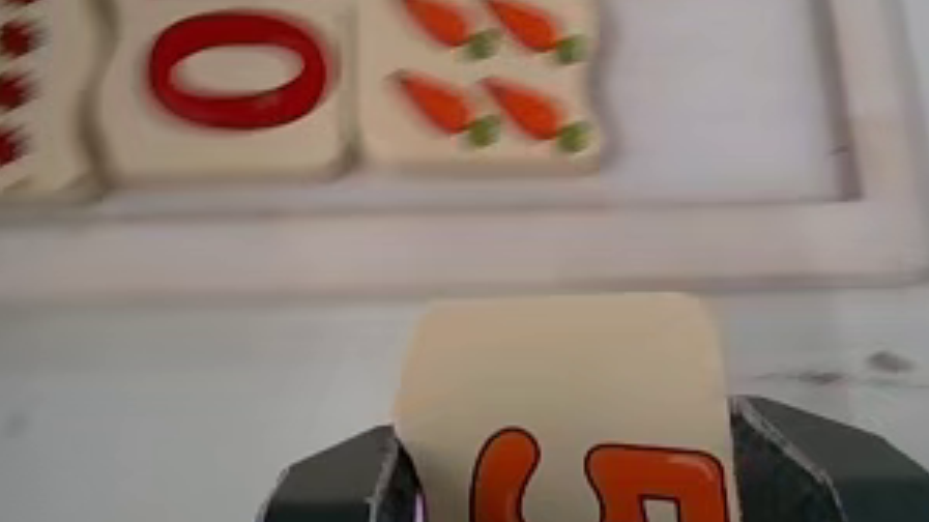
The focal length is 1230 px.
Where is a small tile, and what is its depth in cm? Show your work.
Location: (225, 79)
Opposite edges: (121, 42), (344, 38)
Size in the image = √((344 − 121)² + (42 − 38)²) = 223 px
Physical size ≈ 2.5 cm
Depth = focal length × physical size ÷ size in the image = 1230 × 2.5 ÷ 223 = 13.8 cm
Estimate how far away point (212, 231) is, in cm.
13.4
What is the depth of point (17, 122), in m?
0.14
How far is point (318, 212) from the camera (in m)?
0.14
